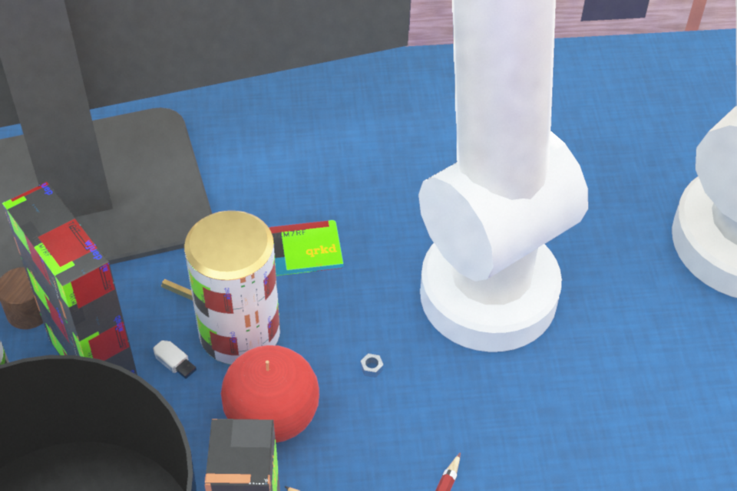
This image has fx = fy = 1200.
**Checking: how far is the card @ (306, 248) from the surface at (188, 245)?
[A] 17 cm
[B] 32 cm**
[A]

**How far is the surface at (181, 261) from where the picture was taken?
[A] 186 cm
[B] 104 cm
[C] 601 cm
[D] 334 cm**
[B]

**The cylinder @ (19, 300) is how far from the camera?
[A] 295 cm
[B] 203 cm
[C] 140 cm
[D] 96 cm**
[D]

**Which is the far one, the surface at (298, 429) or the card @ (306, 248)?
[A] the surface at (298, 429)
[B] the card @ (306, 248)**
[B]

